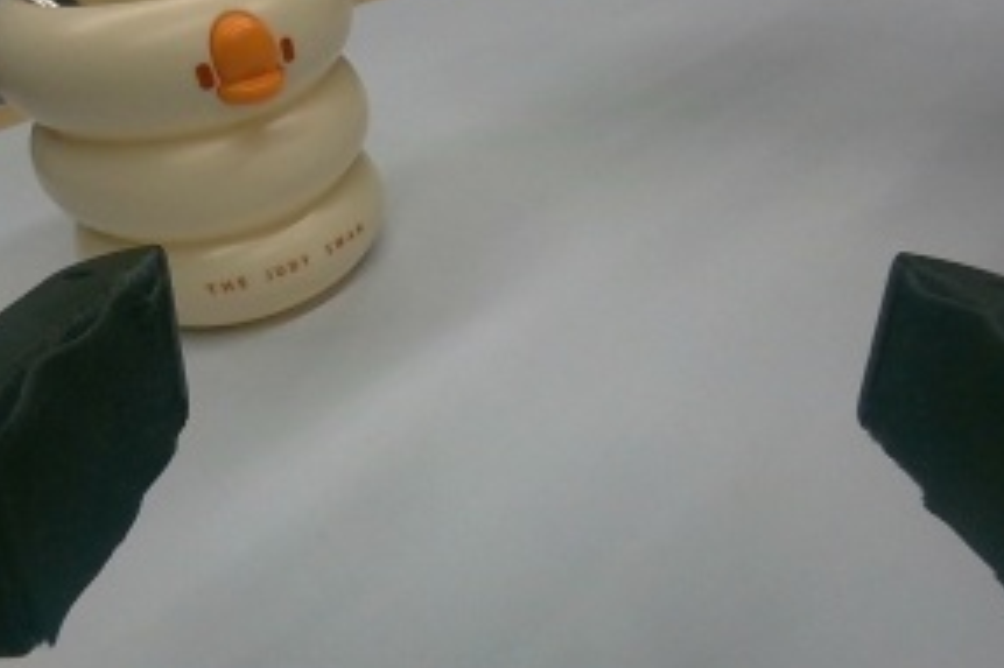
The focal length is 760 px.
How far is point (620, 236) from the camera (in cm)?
26.7
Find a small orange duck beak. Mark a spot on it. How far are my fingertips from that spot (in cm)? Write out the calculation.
Where the fingertips would meet: pixel (536, 328), depth ≈ 11.2 cm
Small orange duck beak: pixel (250, 57), depth ≈ 18.9 cm
Ahead = object depth − fingertip depth = 18.9 − 11.2 = 7.7 cm
Right of the fingertips ≈ -6.5 cm
Down from the fingertips ≈ -6.6 cm
Distance = √(ahead² + right² + down²) = √(7.7² + (-6.5)² + (-6.6)²) = 12.0 cm
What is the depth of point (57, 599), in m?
0.07
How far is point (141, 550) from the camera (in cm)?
17.8
